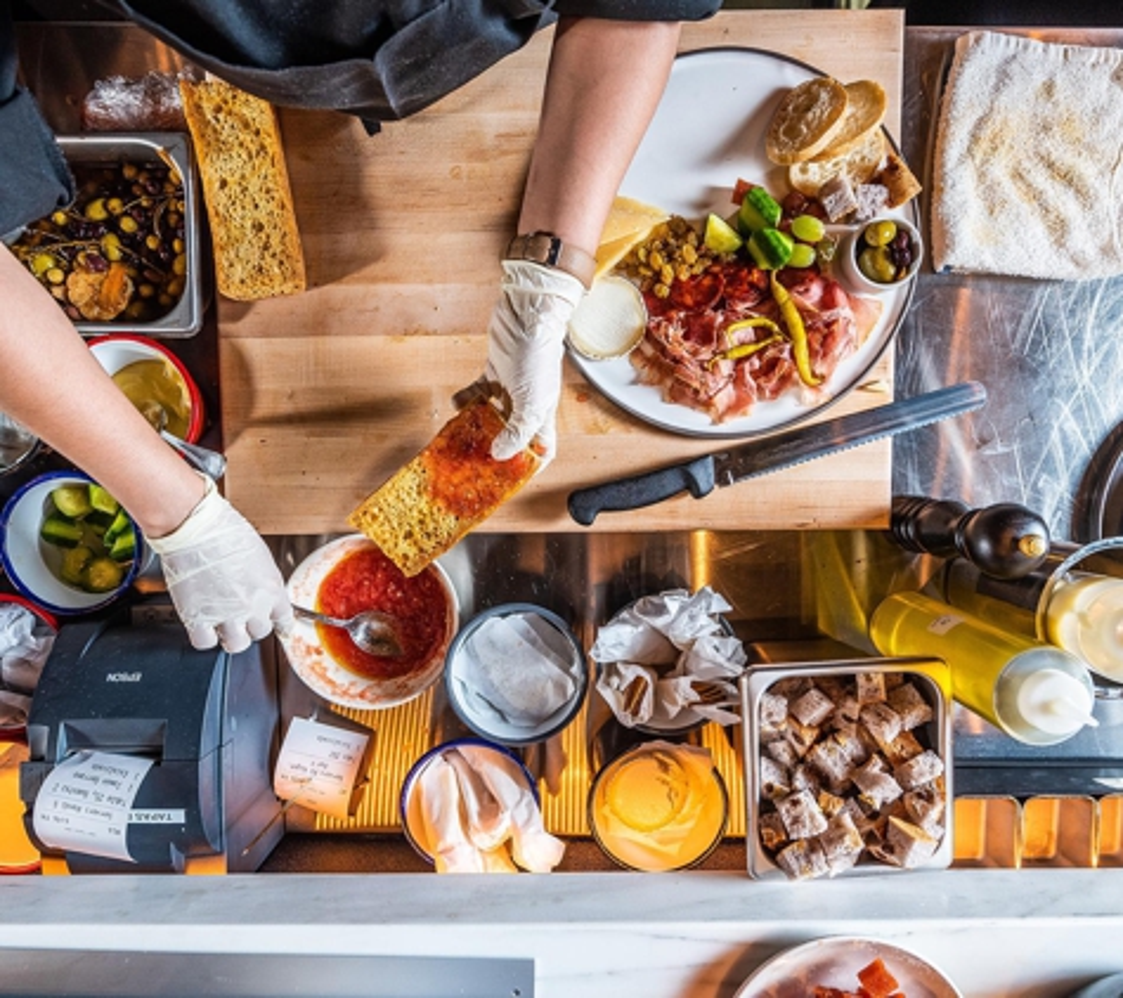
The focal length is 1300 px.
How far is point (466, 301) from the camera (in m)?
1.023
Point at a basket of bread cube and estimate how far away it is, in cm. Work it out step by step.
Pixel: (847, 767)
Endpoints: (814, 878), (880, 658)
Span in pixels = √((880 - 814)² + (878 - 658)²) = 230 px
True span ≈ 16.9 cm
Depth = focal length · true span / span in pixels = 1300 · 16.9 / 230 = 95.5 cm
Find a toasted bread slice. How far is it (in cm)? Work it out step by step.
Pixel: (244, 192)
Endpoints: (216, 81), (270, 296)
Span in pixels = √((270 - 216)² + (296 - 81)²) = 222 px
True span ≈ 16.9 cm
Depth = focal length · true span / span in pixels = 1300 · 16.9 / 222 = 99.0 cm
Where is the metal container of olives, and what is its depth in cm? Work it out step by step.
Pixel: (133, 230)
Endpoints: (119, 133), (150, 334)
Span in pixels = √((150 - 119)² + (334 - 133)²) = 203 px
True span ≈ 16.1 cm
Depth = focal length · true span / span in pixels = 1300 · 16.1 / 203 = 103.1 cm
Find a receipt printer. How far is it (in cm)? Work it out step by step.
Pixel: (152, 750)
Endpoints: (57, 637), (251, 869)
Span in pixels = √((251 - 57)² + (869 - 637)²) = 302 px
True span ≈ 22.7 cm
Depth = focal length · true span / span in pixels = 1300 · 22.7 / 302 = 97.7 cm
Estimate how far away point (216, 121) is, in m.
0.982
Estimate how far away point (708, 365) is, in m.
0.994
